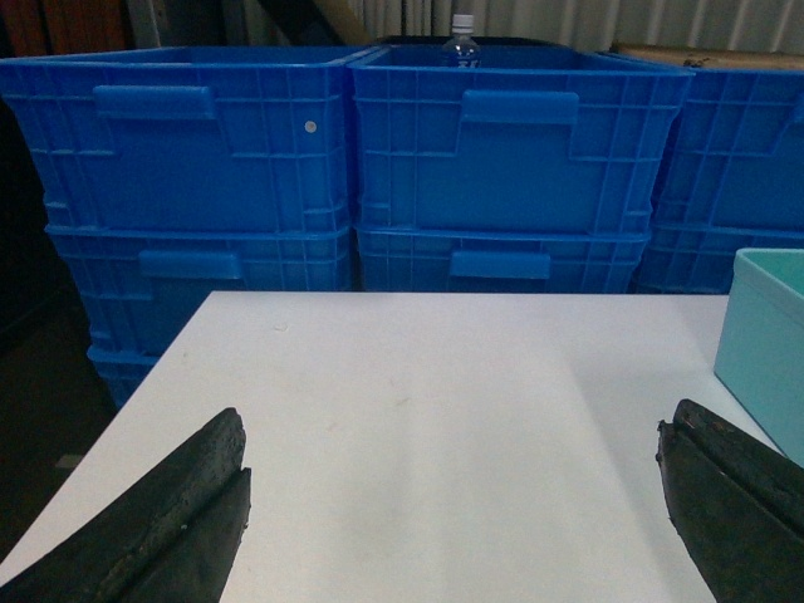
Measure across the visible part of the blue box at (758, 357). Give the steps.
Actual span ≈ 13.0 cm
Opposite edges: (758, 249), (758, 426)
Span in the image = 426 − 249 = 177 px
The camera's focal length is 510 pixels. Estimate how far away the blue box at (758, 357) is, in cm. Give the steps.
Distance = focal length × actual span / span in the image = 510 × 13.0 / 177 = 37.5 cm
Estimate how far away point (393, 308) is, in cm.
50.3
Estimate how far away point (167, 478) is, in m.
0.078
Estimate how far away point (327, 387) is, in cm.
39.9
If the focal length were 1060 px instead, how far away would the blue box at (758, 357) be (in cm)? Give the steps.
Distance = focal length × actual span / span in the image = 1060 × 13.0 / 177 = 77.9 cm
